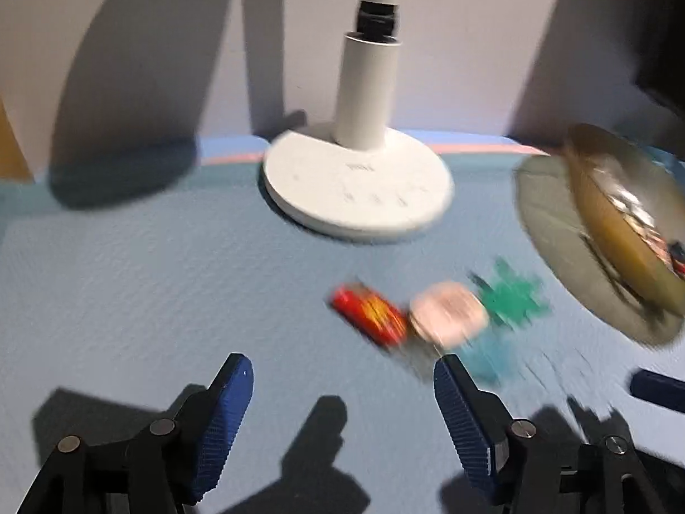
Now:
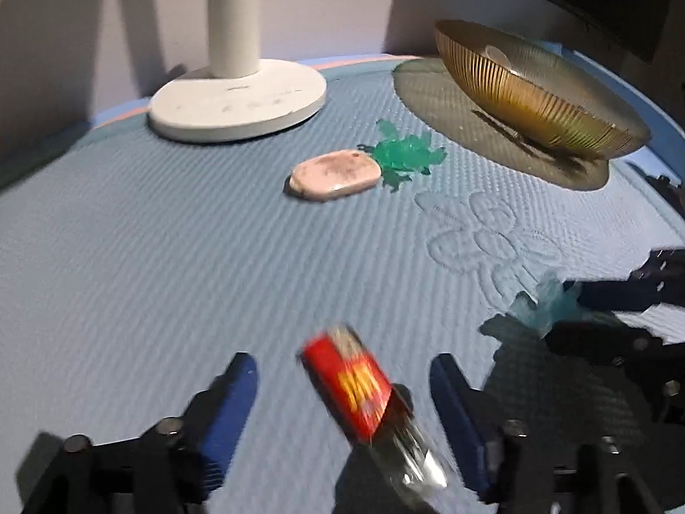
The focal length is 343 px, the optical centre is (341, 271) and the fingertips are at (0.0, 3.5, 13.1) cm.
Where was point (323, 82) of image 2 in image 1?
[448, 182]
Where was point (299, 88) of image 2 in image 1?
[423, 186]
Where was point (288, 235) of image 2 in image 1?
[393, 380]
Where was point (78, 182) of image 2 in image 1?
[171, 228]
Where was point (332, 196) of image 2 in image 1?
[446, 344]
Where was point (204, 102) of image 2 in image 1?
[325, 180]
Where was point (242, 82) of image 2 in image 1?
[366, 159]
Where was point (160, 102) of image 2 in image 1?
[276, 164]
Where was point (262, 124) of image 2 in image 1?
[383, 228]
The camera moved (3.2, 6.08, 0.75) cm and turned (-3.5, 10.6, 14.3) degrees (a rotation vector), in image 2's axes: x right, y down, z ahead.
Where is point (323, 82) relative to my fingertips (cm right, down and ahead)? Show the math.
In image 1: (448, 182)
Lens distortion: too large to triangulate
Estimated depth ≈ 27.0 cm
Right of the camera ≈ -1.6 cm
Down from the camera ≈ -16.7 cm
Offset = (right, down, depth) − fingertips = (-1.6, -16.7, 27.0) − (0.0, 3.5, 13.1) = (-1.6, -20.2, 13.9) cm
Between the fingers? no
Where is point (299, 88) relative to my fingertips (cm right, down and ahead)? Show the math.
In image 1: (423, 186)
Lens distortion: too large to triangulate
Estimated depth ≈ 25.7 cm
Right of the camera ≈ -3.5 cm
Down from the camera ≈ -15.3 cm
Offset = (right, down, depth) − fingertips = (-3.5, -15.3, 25.7) − (0.0, 3.5, 13.1) = (-3.5, -18.8, 12.6) cm
Between the fingers? no
